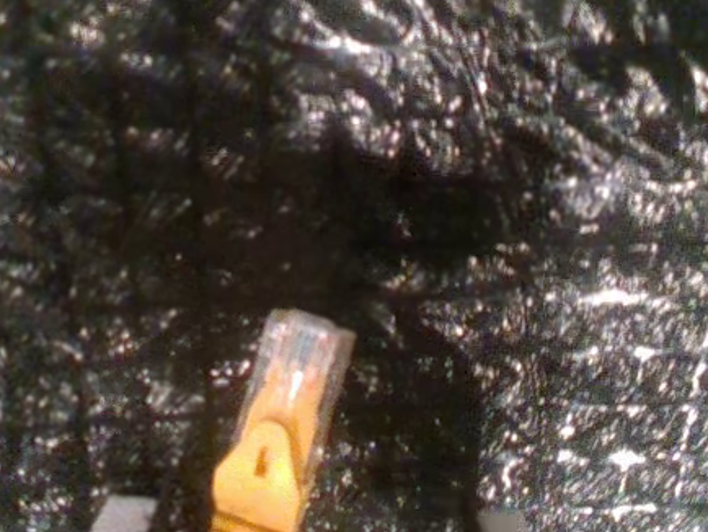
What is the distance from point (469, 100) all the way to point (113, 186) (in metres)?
0.047

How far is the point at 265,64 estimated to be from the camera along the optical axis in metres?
0.124

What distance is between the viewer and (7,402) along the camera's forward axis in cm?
13.7

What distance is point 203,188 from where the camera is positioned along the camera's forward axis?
0.129 metres

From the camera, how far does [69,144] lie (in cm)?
12.5

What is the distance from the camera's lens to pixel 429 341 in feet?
0.463

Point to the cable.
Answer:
(258, 521)

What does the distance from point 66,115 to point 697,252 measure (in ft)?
0.286

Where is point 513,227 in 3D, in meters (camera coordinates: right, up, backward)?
(0.022, 0.005, -0.136)

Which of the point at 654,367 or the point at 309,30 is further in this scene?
the point at 654,367

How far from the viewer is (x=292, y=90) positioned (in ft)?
0.412

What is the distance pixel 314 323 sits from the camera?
131mm

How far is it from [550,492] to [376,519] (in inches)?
1.09

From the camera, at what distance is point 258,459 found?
12.8 centimetres

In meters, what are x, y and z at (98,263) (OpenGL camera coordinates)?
(-0.034, 0.000, -0.131)

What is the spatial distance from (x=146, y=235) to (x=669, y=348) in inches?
3.04

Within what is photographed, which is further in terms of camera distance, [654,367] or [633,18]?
[654,367]
